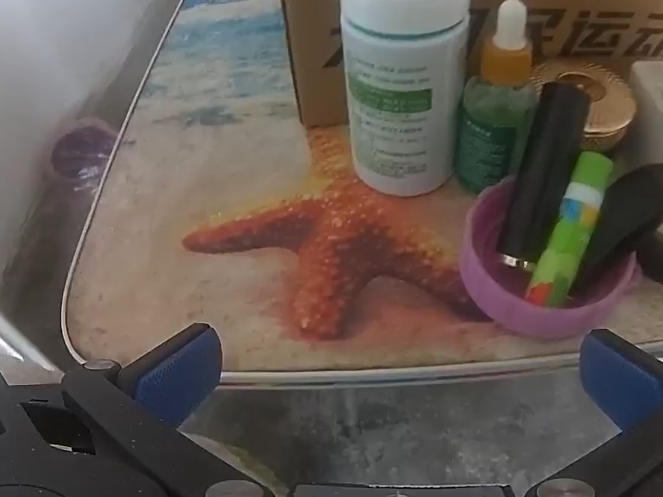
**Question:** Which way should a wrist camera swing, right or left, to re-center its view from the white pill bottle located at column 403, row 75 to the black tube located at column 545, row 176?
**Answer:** right

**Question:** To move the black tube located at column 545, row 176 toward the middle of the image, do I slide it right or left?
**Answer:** left

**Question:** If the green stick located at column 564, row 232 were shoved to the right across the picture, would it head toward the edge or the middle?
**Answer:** the edge

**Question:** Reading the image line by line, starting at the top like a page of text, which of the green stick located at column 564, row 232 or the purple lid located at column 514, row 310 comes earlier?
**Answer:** the green stick

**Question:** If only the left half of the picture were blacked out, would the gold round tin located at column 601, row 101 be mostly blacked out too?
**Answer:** no

